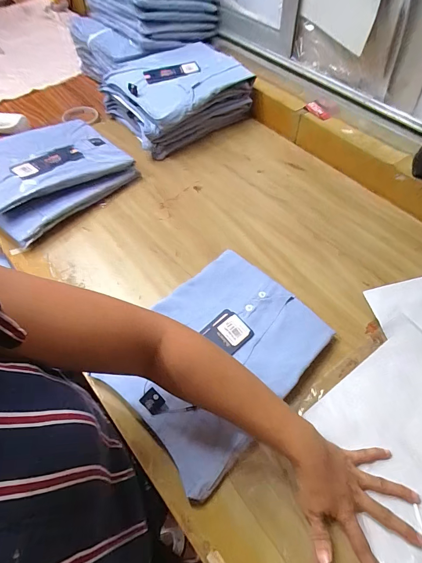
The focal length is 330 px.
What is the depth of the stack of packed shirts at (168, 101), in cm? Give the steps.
Edges: (120, 122), (240, 62)
True size ≈ 30.4 cm
Apparent size = √((240 - 120)² + (122 - 62)²) = 134 px
Distance = focal length · true size / apparent size = 330 · 30.4 / 134 = 74.9 cm
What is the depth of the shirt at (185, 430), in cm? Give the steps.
Edges: (334, 332), (184, 493)
True size ≈ 29.7 cm
Apparent size = √((334 - 184)² + (493 - 332)²) = 220 px
Distance = focal length · true size / apparent size = 330 · 29.7 / 220 = 44.5 cm
